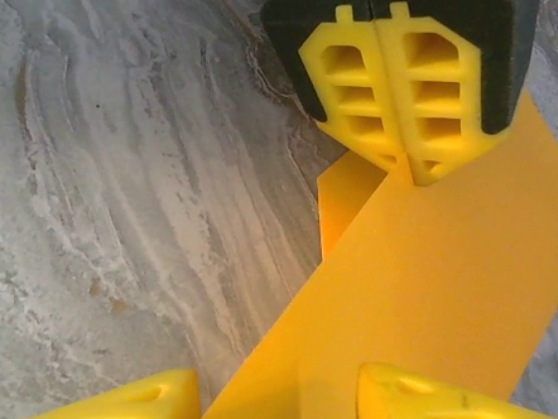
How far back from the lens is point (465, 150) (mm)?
121 millimetres.
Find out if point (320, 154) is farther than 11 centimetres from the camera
Yes.
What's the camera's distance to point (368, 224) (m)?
0.127 metres.
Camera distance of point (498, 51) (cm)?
9.3 centimetres.
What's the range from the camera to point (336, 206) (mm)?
162 millimetres.
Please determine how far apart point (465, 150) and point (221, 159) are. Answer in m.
0.071 metres.
